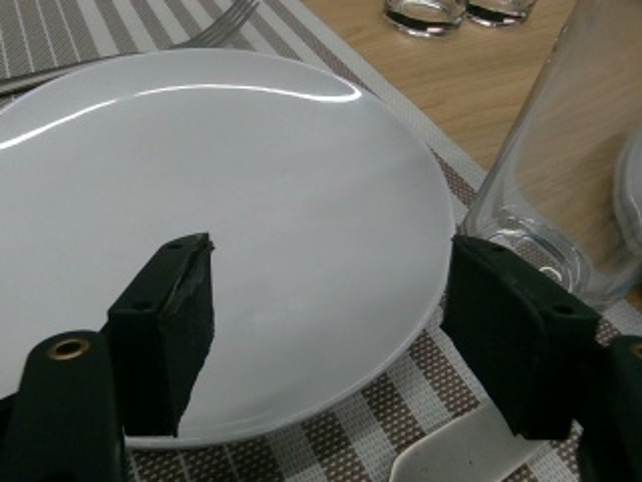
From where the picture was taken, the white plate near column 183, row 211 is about 178 millimeters away.
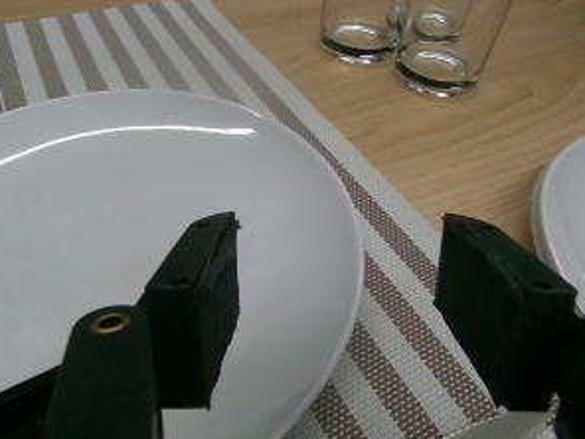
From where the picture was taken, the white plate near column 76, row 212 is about 190 millimeters away.
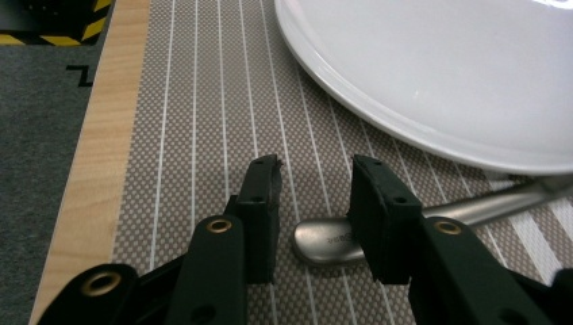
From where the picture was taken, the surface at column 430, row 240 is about 64 millimeters away.
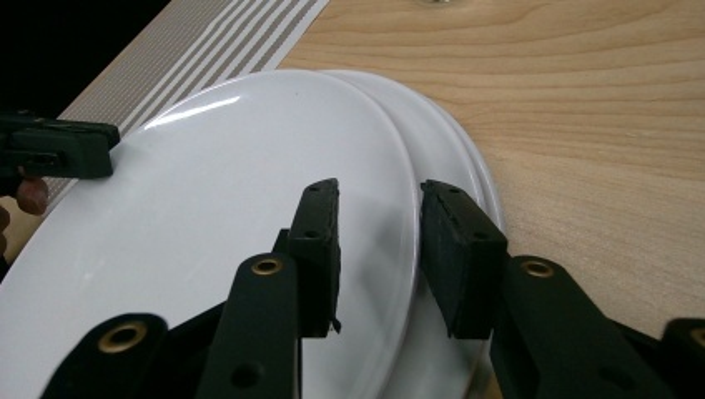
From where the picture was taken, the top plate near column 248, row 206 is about 173 millimeters away.
